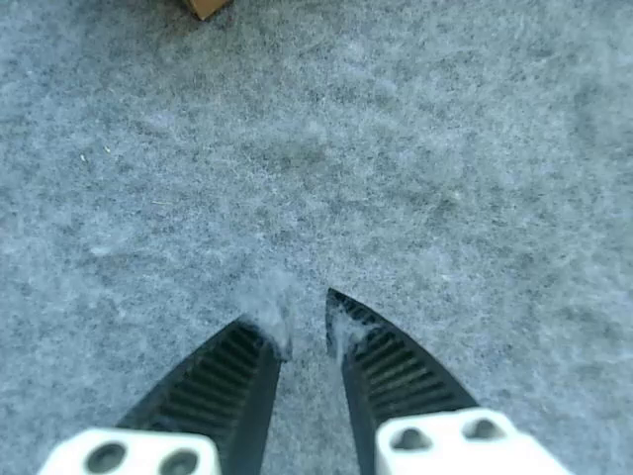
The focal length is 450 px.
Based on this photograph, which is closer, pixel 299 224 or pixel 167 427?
pixel 167 427

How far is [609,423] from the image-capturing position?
12.3cm

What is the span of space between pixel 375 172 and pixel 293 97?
0.116 ft

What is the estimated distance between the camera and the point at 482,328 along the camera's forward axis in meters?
0.13

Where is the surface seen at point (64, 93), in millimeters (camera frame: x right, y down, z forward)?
(-83, -47, 149)

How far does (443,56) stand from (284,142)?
0.181ft

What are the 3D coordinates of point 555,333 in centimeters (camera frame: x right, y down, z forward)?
(6.8, 2.8, 12.7)

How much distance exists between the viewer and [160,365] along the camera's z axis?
13.8 cm

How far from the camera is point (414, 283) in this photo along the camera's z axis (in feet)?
0.43

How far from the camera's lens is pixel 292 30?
143 millimetres

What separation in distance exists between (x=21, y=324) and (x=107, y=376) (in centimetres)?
3.4

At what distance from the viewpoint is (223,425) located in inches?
3.21

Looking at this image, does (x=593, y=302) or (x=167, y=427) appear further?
(x=593, y=302)

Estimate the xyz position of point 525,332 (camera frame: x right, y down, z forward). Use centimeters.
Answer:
(6.0, 2.8, 12.8)

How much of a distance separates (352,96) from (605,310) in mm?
96

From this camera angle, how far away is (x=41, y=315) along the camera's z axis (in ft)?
0.47

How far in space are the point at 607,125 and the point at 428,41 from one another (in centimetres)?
5.8

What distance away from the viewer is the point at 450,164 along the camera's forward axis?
134 mm

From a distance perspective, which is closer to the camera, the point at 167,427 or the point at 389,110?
the point at 167,427

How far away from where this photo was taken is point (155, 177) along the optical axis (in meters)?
0.14

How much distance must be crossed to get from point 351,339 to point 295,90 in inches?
3.17
